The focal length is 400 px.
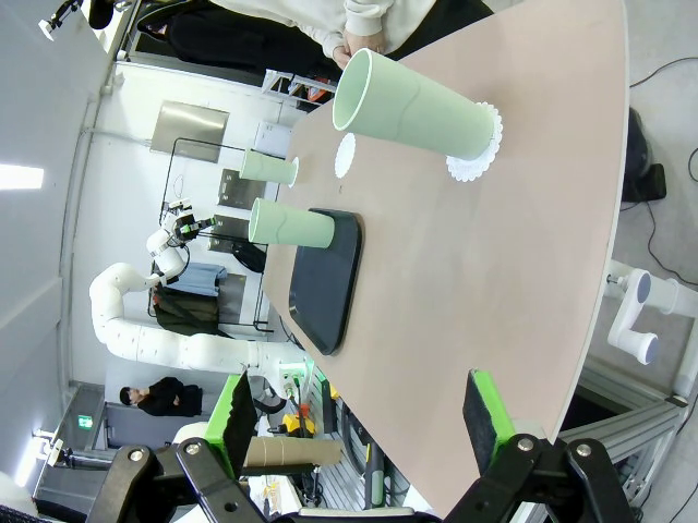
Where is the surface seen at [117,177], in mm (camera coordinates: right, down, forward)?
(-2630, -1100, 3844)

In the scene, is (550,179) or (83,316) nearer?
(550,179)

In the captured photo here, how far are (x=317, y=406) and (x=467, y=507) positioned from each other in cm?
110.9

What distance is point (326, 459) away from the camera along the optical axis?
0.932 m

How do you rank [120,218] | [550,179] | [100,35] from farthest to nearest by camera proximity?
1. [120,218]
2. [100,35]
3. [550,179]

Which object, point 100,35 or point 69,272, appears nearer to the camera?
point 100,35

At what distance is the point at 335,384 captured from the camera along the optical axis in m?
0.685

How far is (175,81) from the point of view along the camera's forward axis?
3877 mm

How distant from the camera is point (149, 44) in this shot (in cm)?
368.1

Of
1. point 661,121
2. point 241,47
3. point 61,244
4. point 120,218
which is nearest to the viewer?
point 661,121

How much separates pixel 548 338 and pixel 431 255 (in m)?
0.203

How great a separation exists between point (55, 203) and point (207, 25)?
2501 millimetres

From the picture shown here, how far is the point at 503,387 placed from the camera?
34.2cm

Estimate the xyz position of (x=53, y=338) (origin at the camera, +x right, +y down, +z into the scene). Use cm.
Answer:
(-332.4, 71.6, 352.5)

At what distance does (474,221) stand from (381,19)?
57.4 centimetres

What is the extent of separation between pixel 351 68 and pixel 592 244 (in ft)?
0.958

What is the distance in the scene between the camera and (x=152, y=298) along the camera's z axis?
13.909 ft

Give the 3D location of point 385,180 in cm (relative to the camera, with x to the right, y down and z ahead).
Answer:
(5.6, -15.0, 61.7)

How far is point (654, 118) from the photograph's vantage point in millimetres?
894

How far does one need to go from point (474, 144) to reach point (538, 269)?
157mm

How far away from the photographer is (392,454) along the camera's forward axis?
19.25 inches

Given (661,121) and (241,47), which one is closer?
(661,121)

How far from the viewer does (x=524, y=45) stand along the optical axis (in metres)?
0.355
